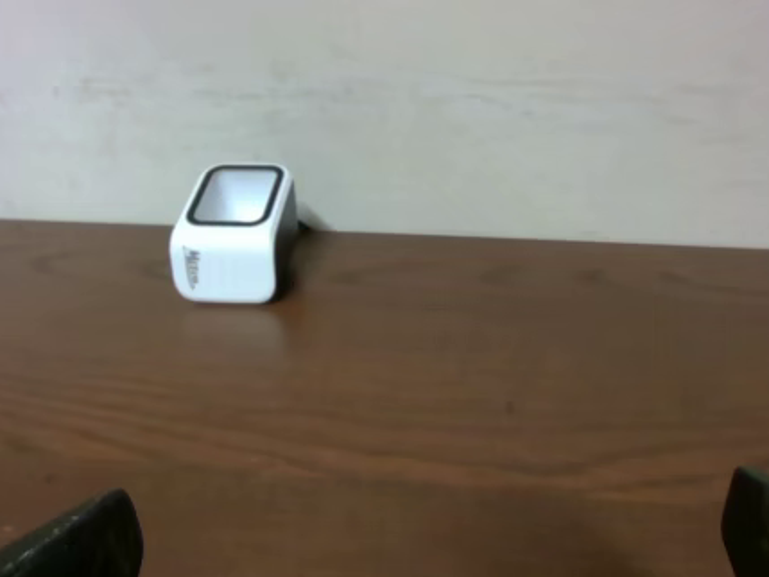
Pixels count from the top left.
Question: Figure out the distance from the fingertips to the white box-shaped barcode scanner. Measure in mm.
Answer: 410mm

